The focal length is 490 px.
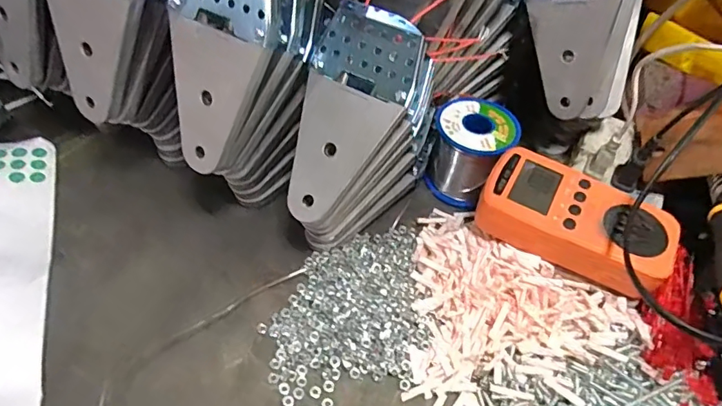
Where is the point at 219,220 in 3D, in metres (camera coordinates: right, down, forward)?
(-0.109, 0.014, 0.384)

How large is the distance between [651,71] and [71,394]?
499mm

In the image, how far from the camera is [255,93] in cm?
29.9

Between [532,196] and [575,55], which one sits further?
[575,55]

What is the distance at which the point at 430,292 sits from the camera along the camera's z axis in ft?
1.119

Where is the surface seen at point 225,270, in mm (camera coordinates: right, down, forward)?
(-97, 49, 356)

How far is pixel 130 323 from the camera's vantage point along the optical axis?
1.072 feet

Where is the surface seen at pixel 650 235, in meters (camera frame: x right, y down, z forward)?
(0.192, 0.022, 0.317)

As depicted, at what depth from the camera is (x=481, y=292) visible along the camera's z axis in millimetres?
332

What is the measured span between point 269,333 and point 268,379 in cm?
3.1

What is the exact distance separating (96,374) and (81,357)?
0.016m

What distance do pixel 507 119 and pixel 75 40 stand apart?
0.301 metres

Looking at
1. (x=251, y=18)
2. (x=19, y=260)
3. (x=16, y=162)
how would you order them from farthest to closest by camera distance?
(x=16, y=162) > (x=19, y=260) > (x=251, y=18)

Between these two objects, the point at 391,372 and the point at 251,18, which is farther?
the point at 391,372

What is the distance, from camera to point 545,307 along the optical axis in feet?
1.068

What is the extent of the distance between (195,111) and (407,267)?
6.98 inches

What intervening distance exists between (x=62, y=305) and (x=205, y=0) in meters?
0.216

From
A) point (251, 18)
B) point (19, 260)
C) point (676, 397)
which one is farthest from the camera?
point (19, 260)

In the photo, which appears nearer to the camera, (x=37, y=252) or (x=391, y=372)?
(x=391, y=372)

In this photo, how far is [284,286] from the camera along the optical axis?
0.350 meters

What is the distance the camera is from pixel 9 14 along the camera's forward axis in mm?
319

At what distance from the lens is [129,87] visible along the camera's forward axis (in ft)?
1.072

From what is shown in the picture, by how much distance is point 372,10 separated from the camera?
0.307m
